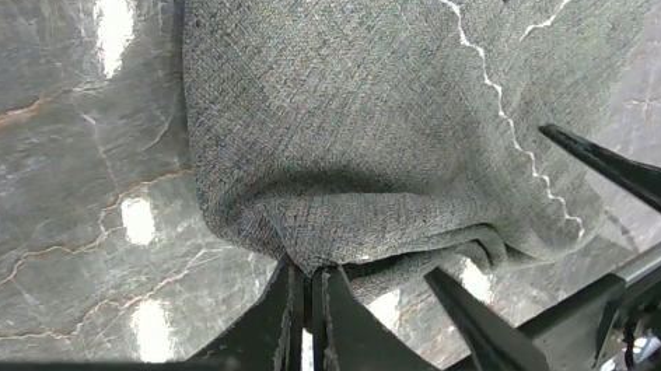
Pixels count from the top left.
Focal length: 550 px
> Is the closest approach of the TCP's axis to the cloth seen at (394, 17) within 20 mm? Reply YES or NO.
NO
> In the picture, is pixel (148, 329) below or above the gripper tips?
In the picture, pixel (148, 329) is below the gripper tips.
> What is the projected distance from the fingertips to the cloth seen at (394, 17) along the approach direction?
Something like 0.082 m.
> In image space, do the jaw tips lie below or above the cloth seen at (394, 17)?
In the photo, the jaw tips are below the cloth seen at (394, 17).
